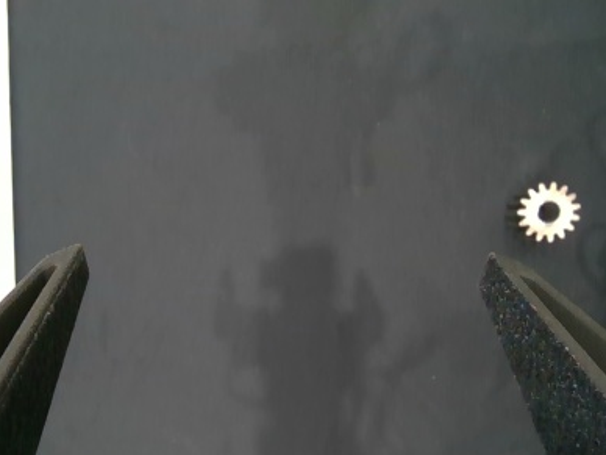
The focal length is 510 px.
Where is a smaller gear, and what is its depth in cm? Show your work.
Location: (548, 208)
Opposite edges: (535, 236), (563, 186)
Apparent size = √((563 - 535)² + (236 - 186)²) = 57 px
True size ≈ 4.1 cm
Distance from the camera = focal length × true size / apparent size = 510 × 4.1 / 57 = 36.7 cm
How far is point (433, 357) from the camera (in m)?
0.406
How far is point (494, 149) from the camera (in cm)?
38.6
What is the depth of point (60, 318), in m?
0.108
